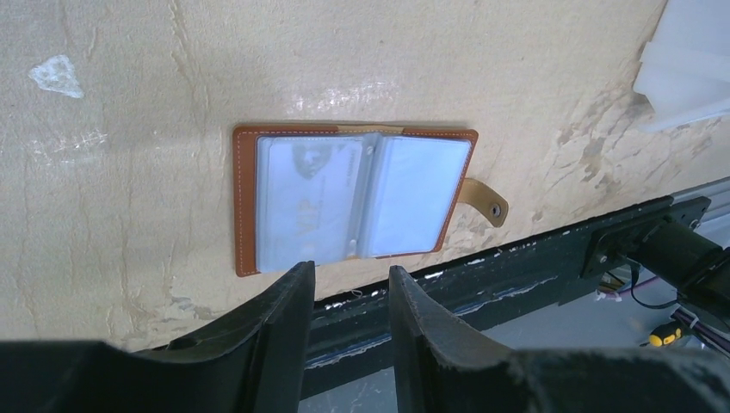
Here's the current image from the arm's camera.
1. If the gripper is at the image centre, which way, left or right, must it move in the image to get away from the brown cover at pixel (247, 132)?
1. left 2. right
2
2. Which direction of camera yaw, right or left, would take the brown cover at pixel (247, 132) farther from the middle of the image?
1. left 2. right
2
